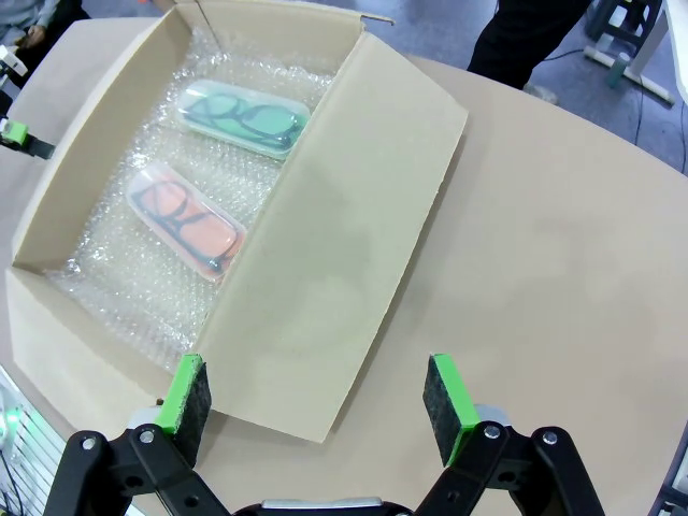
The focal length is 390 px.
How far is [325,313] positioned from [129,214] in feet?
0.90

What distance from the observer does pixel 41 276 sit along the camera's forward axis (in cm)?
33.0

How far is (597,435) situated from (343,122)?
35.5 cm

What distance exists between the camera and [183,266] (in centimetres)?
37.3

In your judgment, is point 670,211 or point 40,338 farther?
point 670,211

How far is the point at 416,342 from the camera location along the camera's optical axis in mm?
328

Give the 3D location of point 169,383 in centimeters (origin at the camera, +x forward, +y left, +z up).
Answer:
(27.7, 13.8, -9.3)

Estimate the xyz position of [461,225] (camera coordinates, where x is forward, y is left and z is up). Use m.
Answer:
(0.347, -0.108, 0.037)

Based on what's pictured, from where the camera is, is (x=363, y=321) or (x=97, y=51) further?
(x=97, y=51)

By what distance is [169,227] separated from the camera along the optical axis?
38.1 cm

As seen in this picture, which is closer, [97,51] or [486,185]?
[486,185]

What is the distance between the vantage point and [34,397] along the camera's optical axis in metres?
0.38

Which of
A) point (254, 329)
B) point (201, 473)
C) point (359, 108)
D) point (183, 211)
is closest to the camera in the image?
point (254, 329)

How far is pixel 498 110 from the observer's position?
0.37 metres

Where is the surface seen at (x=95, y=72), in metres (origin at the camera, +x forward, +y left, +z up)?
(0.501, 0.417, 0.322)

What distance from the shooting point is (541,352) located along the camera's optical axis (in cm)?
30.9

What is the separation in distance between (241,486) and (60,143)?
415mm

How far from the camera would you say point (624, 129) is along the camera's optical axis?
116.5 cm

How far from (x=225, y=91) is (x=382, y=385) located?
13.49 inches

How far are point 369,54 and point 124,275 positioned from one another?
0.34 meters

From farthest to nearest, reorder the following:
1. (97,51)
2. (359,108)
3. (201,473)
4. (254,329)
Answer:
(97,51) → (201,473) → (359,108) → (254,329)

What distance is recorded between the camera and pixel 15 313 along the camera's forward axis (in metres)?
0.30

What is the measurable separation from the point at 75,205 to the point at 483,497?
506 millimetres
